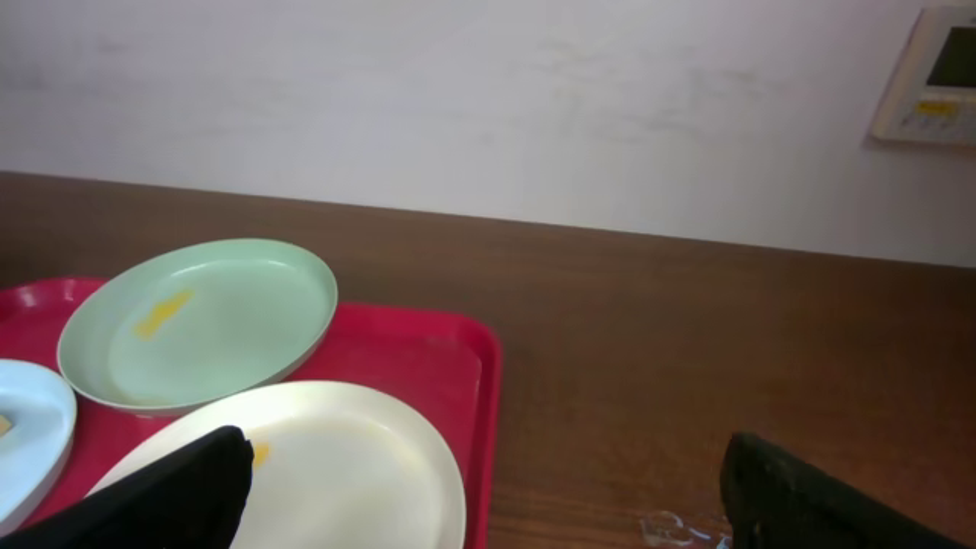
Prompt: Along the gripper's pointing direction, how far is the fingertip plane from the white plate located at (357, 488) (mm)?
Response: roughly 128 mm

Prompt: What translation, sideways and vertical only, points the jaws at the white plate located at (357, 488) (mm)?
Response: 71 mm left; 154 mm down

